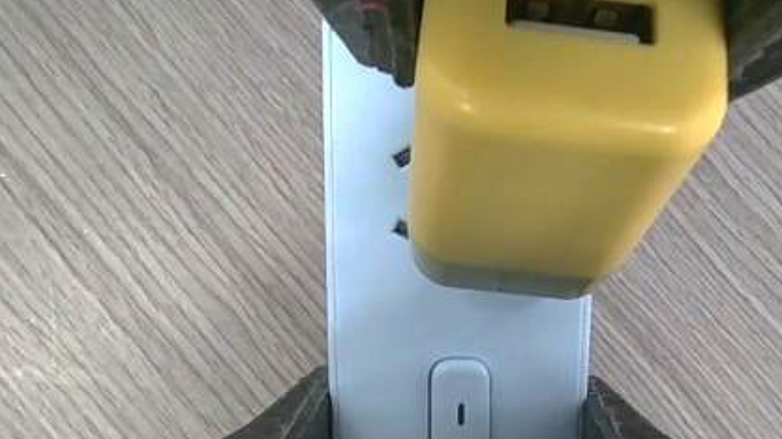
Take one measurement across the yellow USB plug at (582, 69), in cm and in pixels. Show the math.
Real span ≈ 2.6 cm
Edge pixels: (416, 63), (727, 76)
Apparent span = sqrt((727 - 416)^2 + (76 - 63)^2) = 311 px
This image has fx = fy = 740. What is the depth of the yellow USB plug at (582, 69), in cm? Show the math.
Distance = focal length * real span / apparent span = 740 * 2.6 / 311 = 6.2 cm
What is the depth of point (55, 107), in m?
0.177
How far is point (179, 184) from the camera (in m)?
0.179
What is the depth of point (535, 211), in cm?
7.0
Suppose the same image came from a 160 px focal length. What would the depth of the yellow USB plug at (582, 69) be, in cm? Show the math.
Distance = focal length * real span / apparent span = 160 * 2.6 / 311 = 1.3 cm
